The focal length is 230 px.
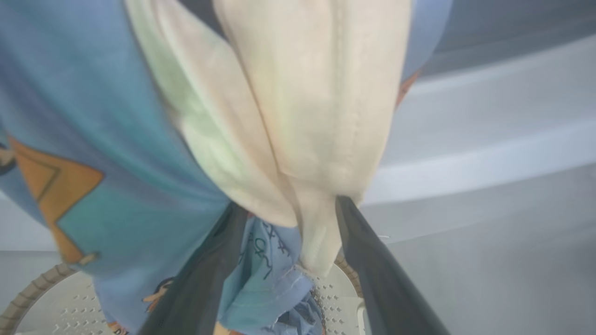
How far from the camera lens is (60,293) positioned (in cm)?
17.1

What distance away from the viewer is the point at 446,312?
0.39 metres

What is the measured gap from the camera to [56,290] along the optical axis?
0.17m

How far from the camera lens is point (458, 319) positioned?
0.39 metres

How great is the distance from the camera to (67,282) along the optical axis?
0.552ft

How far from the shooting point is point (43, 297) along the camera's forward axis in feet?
0.53

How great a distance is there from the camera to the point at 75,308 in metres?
0.20
